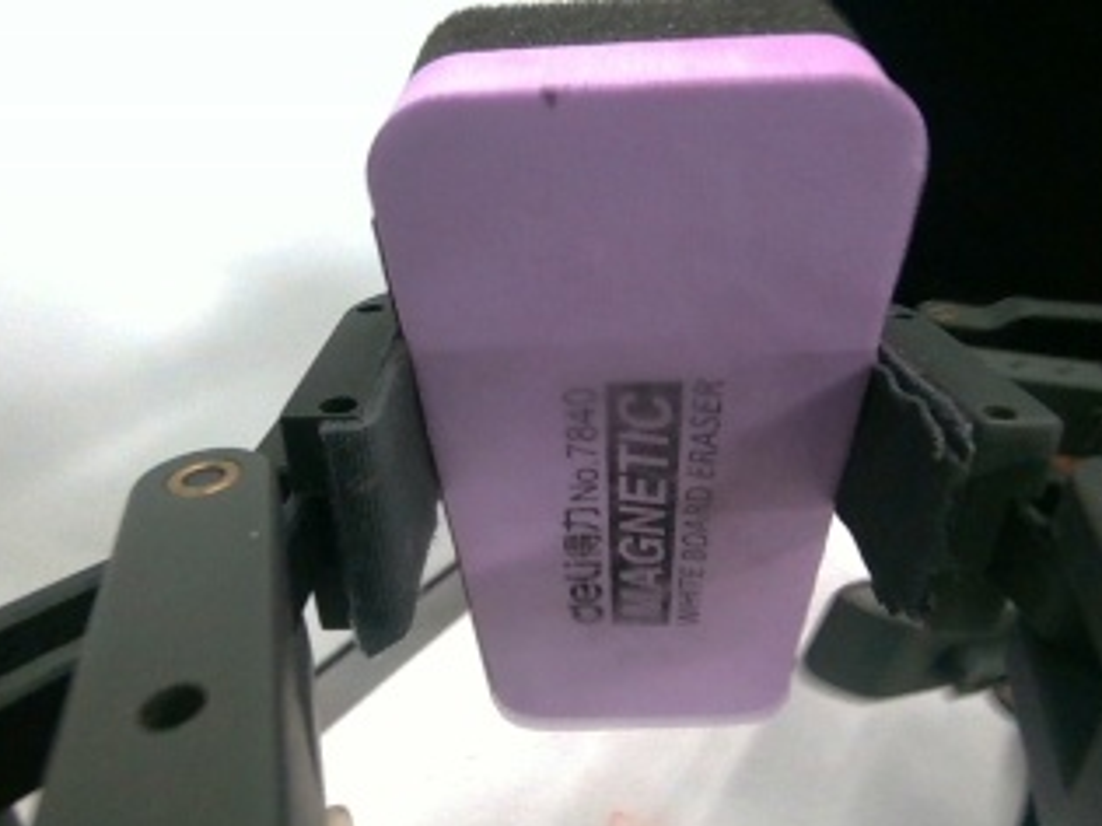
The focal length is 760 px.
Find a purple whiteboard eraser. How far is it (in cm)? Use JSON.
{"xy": [645, 197], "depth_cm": 8.4}
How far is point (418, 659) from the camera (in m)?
0.23
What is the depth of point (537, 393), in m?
0.10
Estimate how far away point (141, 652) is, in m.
0.06
